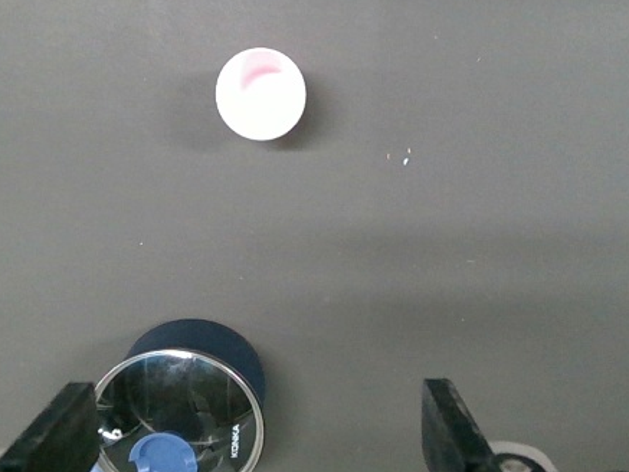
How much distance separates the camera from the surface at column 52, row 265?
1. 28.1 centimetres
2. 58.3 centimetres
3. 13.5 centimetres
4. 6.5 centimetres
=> 2
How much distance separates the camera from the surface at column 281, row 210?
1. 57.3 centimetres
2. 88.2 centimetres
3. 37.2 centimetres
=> 1
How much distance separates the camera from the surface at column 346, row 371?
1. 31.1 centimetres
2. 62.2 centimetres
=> 2
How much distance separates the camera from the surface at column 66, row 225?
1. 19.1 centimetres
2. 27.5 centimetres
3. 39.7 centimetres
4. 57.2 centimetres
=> 4
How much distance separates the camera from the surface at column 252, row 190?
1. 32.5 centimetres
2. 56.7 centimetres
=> 2
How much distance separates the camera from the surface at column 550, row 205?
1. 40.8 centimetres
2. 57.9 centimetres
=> 2
